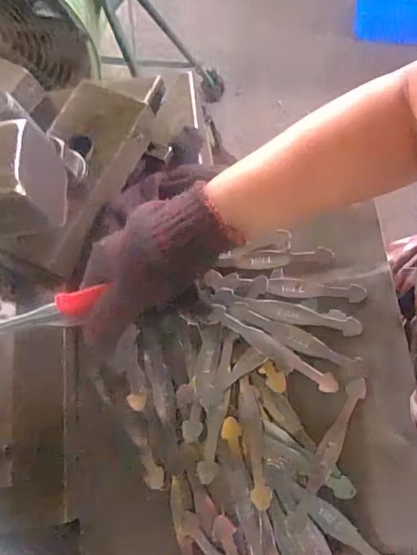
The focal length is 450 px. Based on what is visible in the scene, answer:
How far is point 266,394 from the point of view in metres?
0.420

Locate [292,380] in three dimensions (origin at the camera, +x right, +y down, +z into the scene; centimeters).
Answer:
(8.5, 10.1, 42.0)

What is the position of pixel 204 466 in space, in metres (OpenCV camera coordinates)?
(0.001, 0.173, 0.403)

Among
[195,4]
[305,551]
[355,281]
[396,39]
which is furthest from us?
[195,4]

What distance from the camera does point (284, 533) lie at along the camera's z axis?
1.230 feet

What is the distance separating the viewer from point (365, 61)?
1.656 m

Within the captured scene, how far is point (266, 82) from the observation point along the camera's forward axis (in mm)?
1638

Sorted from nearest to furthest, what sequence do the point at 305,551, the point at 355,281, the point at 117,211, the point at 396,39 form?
the point at 305,551, the point at 355,281, the point at 117,211, the point at 396,39

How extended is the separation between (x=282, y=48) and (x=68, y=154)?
1437mm

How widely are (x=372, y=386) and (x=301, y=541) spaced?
150mm

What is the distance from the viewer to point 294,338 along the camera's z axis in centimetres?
43.0

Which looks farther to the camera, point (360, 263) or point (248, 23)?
point (248, 23)

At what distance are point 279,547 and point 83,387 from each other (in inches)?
9.33

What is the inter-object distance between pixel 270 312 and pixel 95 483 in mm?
228

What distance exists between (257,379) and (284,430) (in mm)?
54

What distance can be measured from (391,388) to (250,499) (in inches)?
6.39

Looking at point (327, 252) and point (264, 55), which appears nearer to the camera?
point (327, 252)

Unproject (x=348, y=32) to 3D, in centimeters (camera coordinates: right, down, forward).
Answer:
(56.6, -95.3, 171.4)

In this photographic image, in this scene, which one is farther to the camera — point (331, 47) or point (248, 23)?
point (248, 23)

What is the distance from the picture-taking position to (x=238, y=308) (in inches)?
17.55

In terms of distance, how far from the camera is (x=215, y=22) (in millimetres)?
1866

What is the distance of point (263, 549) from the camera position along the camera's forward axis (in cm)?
37.7

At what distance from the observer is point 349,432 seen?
0.392m
